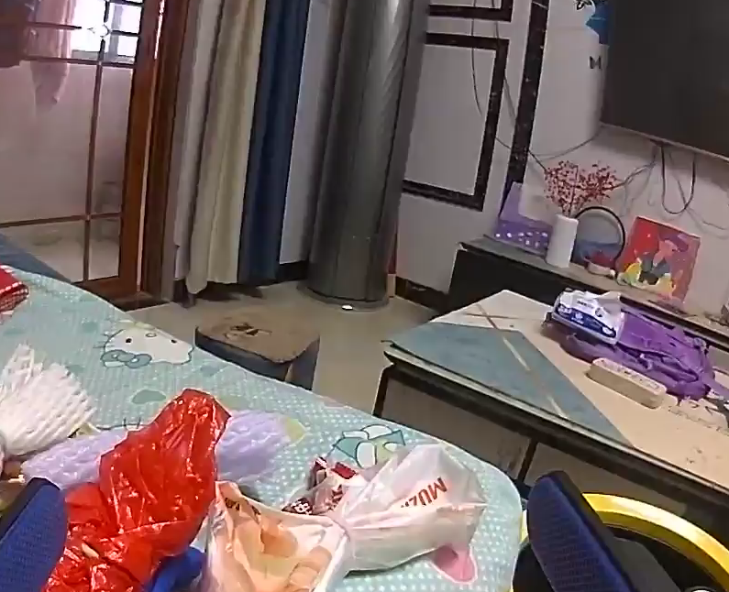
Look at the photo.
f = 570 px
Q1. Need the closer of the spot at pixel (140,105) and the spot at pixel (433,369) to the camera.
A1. The spot at pixel (433,369), it seems.

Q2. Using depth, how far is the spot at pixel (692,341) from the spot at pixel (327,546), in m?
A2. Just about 1.30 m.

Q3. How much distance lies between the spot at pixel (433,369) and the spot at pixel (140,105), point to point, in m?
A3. Close to 1.69 m.

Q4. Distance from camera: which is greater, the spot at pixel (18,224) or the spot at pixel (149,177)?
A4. Farther: the spot at pixel (149,177)

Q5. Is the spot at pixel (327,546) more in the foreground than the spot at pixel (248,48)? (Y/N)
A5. Y

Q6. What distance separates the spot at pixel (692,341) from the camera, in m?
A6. 1.24 m from the camera.

